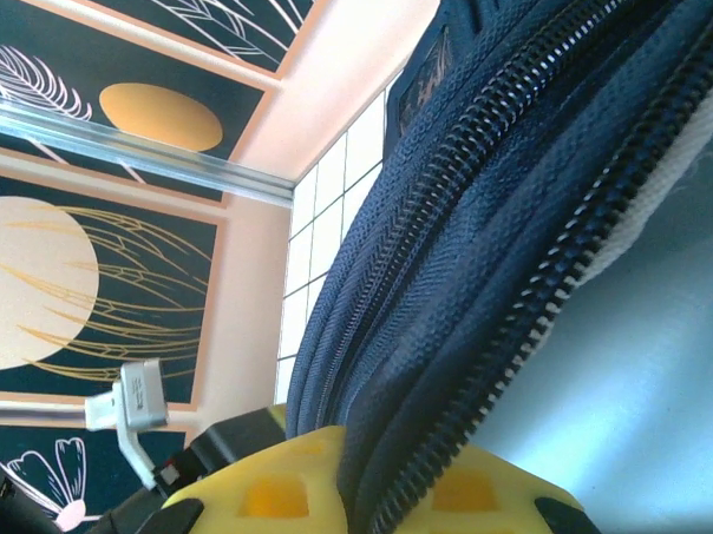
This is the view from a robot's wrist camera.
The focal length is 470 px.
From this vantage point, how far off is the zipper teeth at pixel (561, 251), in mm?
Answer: 61 mm
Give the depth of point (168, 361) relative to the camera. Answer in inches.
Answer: 28.8 in
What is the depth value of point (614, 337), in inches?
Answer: 9.5 in
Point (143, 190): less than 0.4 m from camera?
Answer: Nope
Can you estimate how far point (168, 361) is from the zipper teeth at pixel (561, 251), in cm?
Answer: 76.1 cm
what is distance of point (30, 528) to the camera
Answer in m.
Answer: 0.229 m
